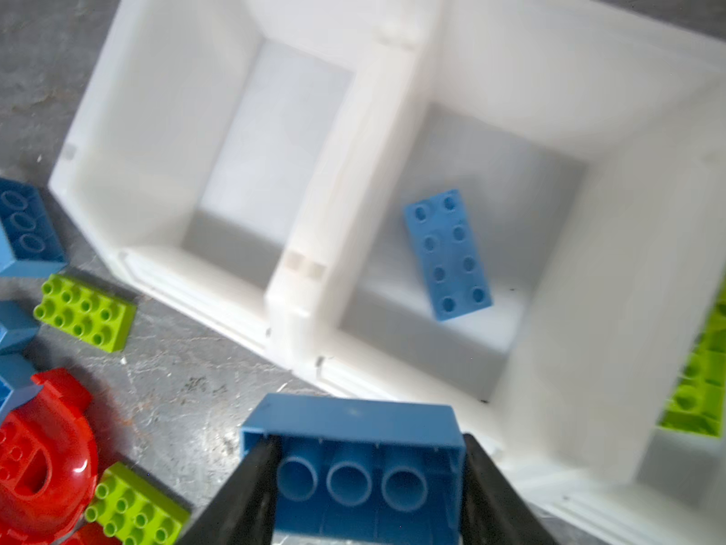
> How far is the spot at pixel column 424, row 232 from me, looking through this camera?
About 165 mm.
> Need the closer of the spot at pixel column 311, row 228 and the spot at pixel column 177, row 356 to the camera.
The spot at pixel column 311, row 228.
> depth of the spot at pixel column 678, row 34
About 102 mm.
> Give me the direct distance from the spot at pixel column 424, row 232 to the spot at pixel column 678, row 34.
About 112 mm.
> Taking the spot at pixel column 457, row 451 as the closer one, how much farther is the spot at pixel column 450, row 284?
About 79 mm.
